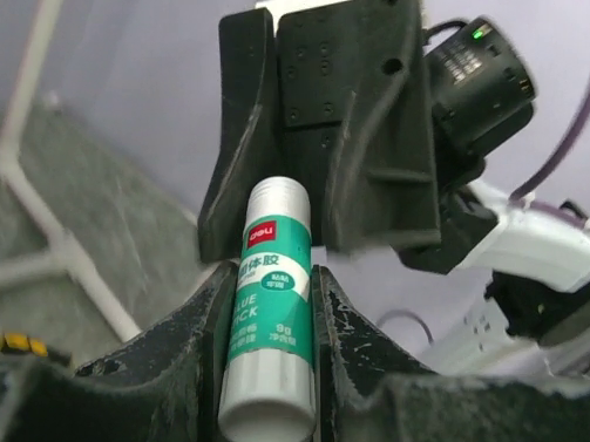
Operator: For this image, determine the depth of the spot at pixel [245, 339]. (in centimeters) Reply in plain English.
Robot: From the viewpoint of this photo, the spot at pixel [245, 339] is 9.0 cm away.
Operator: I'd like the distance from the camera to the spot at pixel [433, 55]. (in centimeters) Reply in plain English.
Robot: The distance between the lens and the spot at pixel [433, 55] is 27.6 cm.
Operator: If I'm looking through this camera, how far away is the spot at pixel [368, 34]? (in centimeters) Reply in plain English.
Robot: The depth of the spot at pixel [368, 34] is 18.8 cm.
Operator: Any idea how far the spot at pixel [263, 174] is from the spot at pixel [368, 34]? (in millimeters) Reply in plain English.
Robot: The Euclidean distance from the spot at pixel [263, 174] to the spot at pixel [368, 34] measures 68 mm.
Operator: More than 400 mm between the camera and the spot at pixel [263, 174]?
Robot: no
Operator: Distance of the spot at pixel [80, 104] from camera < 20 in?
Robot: no
